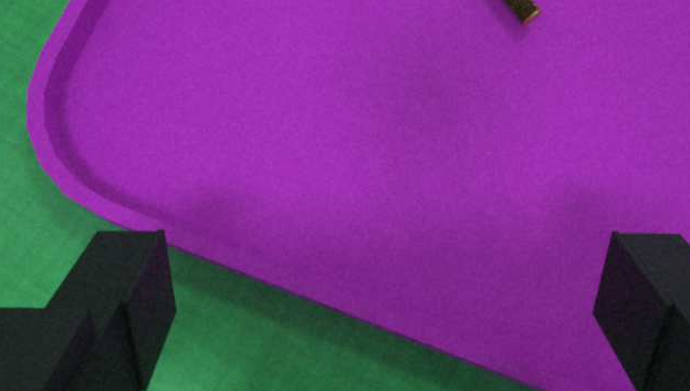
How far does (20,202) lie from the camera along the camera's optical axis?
0.627 feet

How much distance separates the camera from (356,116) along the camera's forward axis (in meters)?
0.203

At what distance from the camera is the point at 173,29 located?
20.5 cm

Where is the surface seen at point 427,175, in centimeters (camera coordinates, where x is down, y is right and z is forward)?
(-0.6, 2.7, 20.0)

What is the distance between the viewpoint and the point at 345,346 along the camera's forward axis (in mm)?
189

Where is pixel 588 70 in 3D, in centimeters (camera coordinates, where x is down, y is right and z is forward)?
(-4.3, 8.5, 21.4)

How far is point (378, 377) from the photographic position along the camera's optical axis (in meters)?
0.188

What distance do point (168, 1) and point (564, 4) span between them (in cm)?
13.8

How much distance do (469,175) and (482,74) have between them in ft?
0.119

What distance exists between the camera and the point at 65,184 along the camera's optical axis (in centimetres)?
17.9

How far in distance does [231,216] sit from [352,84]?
0.059 m

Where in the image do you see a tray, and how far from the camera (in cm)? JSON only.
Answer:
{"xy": [447, 123], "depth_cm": 20.5}

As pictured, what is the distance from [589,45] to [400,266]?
10.4 centimetres

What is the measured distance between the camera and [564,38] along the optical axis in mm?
216

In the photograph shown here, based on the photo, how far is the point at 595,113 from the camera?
0.210m
